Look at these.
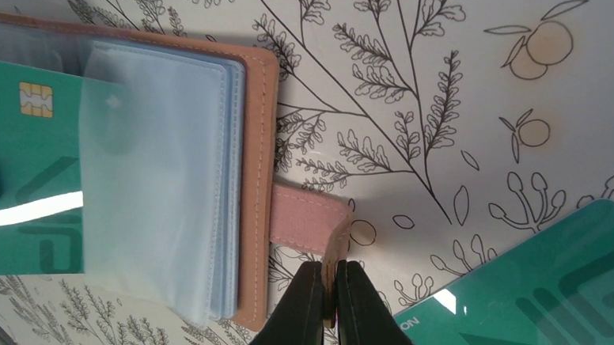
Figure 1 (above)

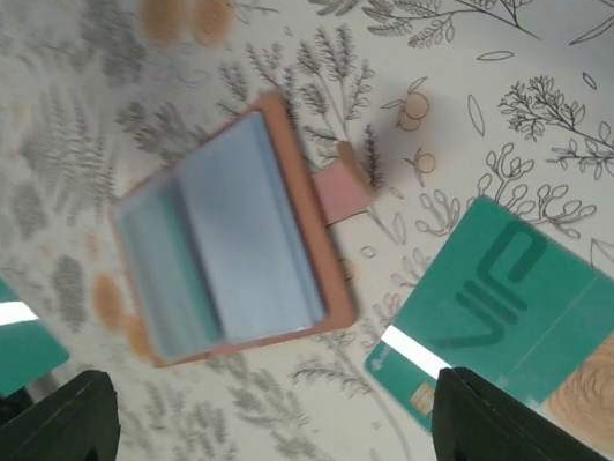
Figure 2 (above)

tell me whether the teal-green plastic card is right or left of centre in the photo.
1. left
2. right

2

